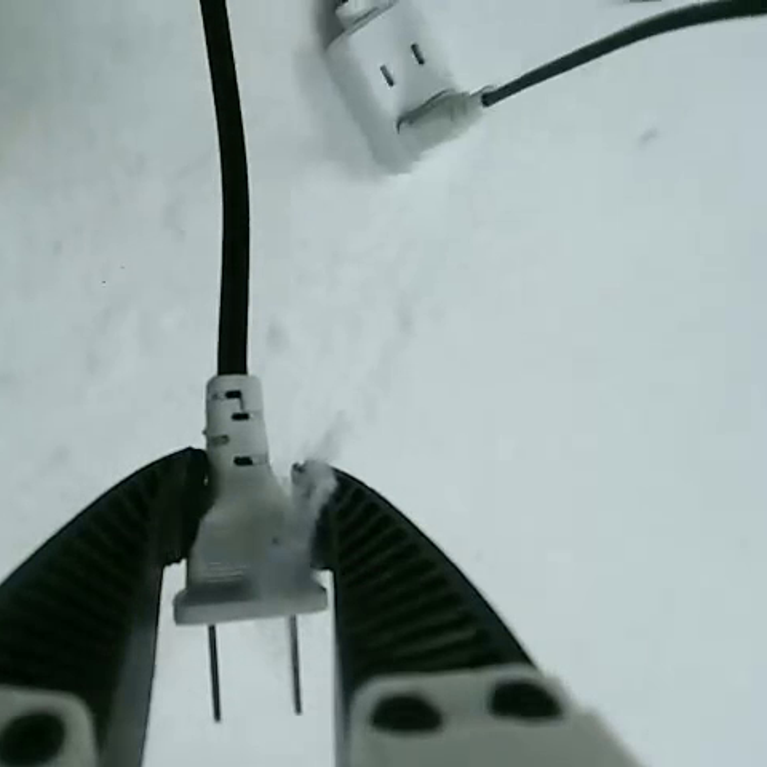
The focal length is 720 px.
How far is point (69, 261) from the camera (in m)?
0.241
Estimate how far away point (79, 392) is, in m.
0.252
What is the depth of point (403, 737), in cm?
7.2
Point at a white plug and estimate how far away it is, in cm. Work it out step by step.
Position in the image: (390, 72)
Endpoints: (349, 102), (436, 45)
Apparent size = √((436 − 349)² + (102 − 45)²) = 104 px
Actual size ≈ 3.3 cm
Distance from the camera = focal length × actual size / apparent size = 720 × 3.3 / 104 = 22.8 cm
